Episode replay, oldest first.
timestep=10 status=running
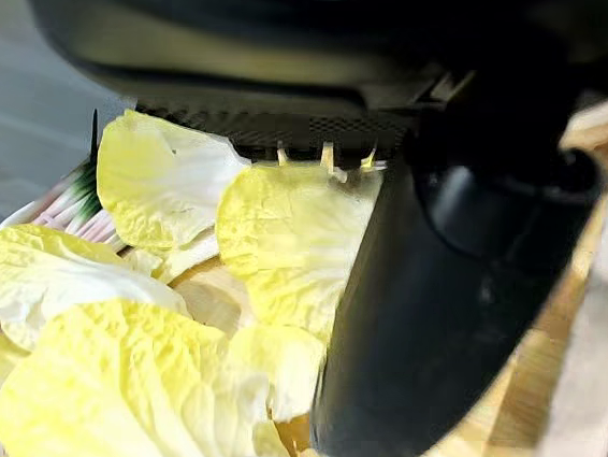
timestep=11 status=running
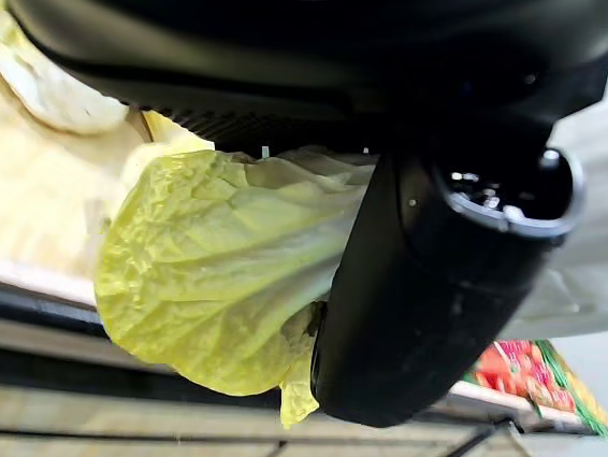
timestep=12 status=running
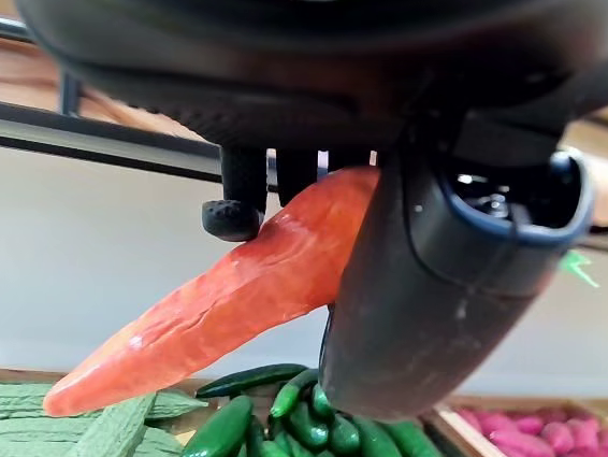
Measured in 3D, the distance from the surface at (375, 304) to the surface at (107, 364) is 11 cm.
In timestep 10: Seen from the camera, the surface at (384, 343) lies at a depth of 7 cm.
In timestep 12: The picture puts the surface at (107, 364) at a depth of 12 cm.
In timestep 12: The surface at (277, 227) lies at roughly 12 cm from the camera.
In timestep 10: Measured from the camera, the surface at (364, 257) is 7 cm away.
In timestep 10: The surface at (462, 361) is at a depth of 6 cm.
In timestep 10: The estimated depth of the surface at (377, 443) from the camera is 8 cm.
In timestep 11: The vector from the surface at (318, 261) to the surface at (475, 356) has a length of 4 cm.
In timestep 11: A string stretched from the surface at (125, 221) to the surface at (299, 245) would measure 5 cm.
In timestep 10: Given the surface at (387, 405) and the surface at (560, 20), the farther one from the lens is the surface at (387, 405).
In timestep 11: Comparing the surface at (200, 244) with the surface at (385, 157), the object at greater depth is the surface at (200, 244).
